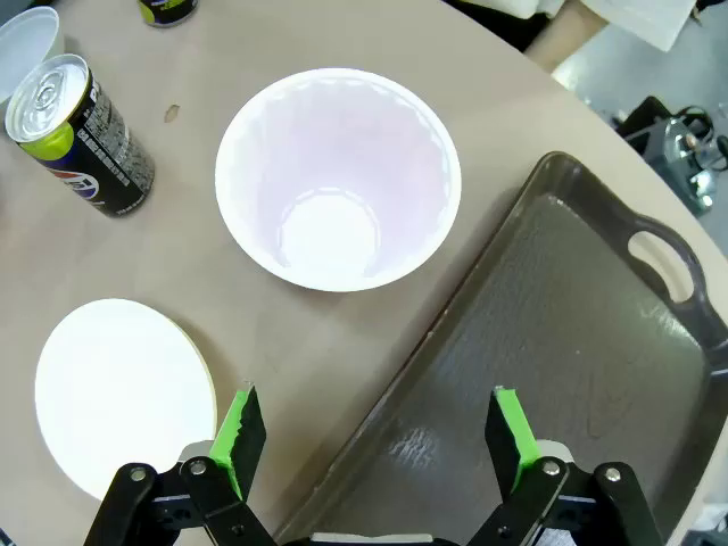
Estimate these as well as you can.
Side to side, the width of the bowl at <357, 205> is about 0.10 m.
